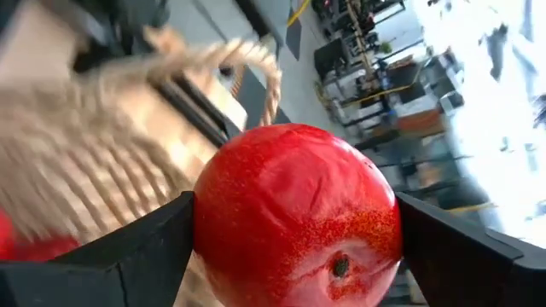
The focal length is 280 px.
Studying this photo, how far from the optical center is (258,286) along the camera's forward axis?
0.080 m

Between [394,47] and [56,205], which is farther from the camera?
[394,47]

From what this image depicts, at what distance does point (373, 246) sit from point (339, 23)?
477.4 centimetres

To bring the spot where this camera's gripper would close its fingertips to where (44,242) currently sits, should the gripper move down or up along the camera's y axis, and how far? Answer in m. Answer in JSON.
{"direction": "down", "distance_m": 0.063}

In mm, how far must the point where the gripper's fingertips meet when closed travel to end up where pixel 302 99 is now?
3100

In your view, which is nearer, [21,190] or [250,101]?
[21,190]

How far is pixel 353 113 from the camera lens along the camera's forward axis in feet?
12.535

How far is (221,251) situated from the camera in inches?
3.31

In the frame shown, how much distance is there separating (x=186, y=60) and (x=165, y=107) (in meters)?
0.395

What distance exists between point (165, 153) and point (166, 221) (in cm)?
14.8

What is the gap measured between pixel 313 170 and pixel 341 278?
0.036 metres

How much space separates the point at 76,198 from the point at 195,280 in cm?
14.9

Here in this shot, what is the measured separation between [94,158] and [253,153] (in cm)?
23.0

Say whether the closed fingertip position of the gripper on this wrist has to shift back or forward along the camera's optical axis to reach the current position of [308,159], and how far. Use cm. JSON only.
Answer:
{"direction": "back", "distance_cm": 2.2}

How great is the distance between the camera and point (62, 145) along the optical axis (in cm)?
24.5

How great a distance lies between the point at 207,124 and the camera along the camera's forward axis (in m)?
0.561

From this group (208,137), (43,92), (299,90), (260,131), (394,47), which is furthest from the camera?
(394,47)

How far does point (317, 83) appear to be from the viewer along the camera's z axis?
12.244 feet

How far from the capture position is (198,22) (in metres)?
1.960

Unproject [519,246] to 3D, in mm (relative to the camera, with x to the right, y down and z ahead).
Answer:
(58, 21, 64)

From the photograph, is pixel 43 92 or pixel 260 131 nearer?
pixel 260 131

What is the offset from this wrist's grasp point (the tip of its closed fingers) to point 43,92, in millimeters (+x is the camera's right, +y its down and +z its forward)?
(-174, -64, 89)

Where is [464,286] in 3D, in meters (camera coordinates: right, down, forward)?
(0.050, 0.034, 0.071)

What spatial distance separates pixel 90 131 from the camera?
0.230m

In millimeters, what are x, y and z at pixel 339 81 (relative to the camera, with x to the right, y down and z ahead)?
(950, -1004, 3772)

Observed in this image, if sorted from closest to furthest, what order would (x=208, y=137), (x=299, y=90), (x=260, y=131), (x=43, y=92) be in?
1. (x=260, y=131)
2. (x=43, y=92)
3. (x=208, y=137)
4. (x=299, y=90)

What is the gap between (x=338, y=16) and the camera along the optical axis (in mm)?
4271
